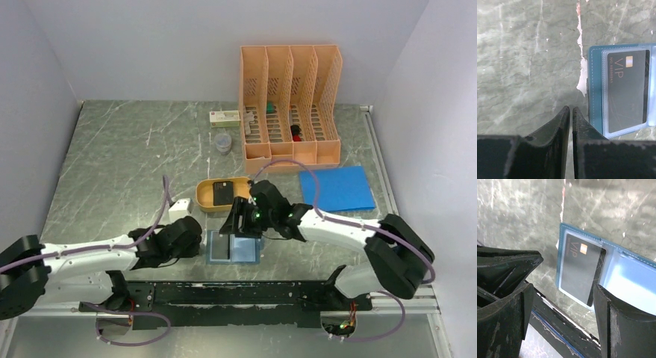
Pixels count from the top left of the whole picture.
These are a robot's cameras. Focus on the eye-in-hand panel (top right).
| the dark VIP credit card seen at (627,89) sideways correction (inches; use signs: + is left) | -2.3 |
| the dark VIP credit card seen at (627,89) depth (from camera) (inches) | 6.8 |
